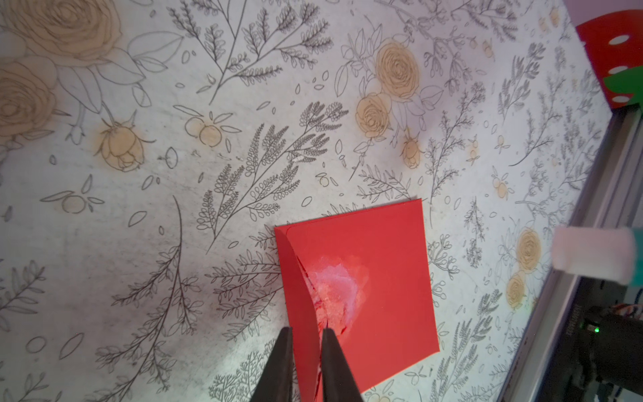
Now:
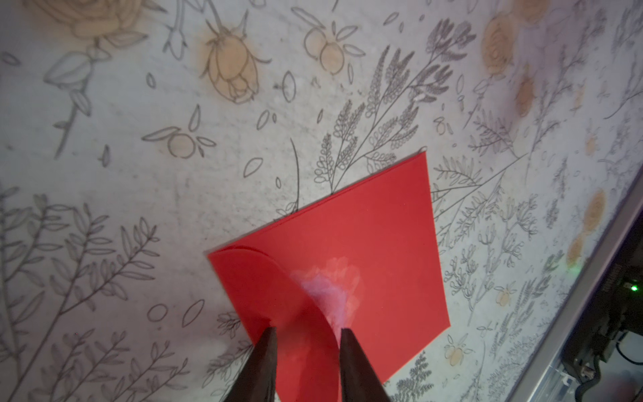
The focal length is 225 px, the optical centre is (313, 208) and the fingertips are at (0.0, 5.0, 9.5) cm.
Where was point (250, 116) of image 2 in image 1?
[136, 180]
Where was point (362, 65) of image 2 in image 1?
[239, 139]
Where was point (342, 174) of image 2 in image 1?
[225, 222]
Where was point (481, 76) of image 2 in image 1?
[359, 139]
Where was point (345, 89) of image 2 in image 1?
[224, 156]
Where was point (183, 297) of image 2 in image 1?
[63, 331]
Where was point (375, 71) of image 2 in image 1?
[252, 142]
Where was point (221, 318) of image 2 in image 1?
[100, 352]
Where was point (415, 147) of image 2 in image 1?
[299, 197]
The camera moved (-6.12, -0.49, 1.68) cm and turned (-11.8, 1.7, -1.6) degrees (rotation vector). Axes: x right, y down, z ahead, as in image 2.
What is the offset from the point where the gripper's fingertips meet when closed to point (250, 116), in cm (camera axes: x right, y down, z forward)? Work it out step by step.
Match in image 1: (136, 180)
Lens distortion: small
Without the rotation = (136, 180) rotated by (11.8, -1.7, 1.6) degrees = (117, 124)
Parallax in x = 117 - 250 = -133 px
Pixels from centre = 117 - 313 = -196 px
Depth = (focal length × move right - pixels from centre × move ahead) / parallax = (225 × (-6.12) - (-196) × 1.68) / (-133) = (-1377 - (-329.28)) / (-133) = -1047.72 / (-133) = 7.9 cm
Right of the camera ≈ -2.2 cm
Down from the camera ≈ -3.0 cm
From the fingertips = (right, down, depth) - fingertips = (-2.2, -3.0, 7.9) - (0.0, 5.0, 9.5) = (-2.2, -8.0, -1.6) cm
Would the fingertips close on that exact spot? no
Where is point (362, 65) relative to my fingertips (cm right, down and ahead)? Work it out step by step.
Match in image 1: (239, 139)
Lens distortion: small
Without the rotation = (239, 139) rotated by (11.8, -1.7, 1.6) degrees = (227, 80)
Parallax in x = 227 - 362 = -135 px
Pixels from centre = 227 - 313 = -86 px
Depth = (focal length × move right - pixels from centre × move ahead) / parallax = (225 × (-6.12) - (-86) × 1.68) / (-135) = (-1377 - (-144.48)) / (-135) = -1232.52 / (-135) = 9.1 cm
Right of the camera ≈ 2.0 cm
Down from the camera ≈ -5.4 cm
From the fingertips = (right, down, depth) - fingertips = (2.0, -5.4, 9.1) - (0.0, 5.0, 9.5) = (2.0, -10.4, -0.4) cm
Would the fingertips close on that exact spot? no
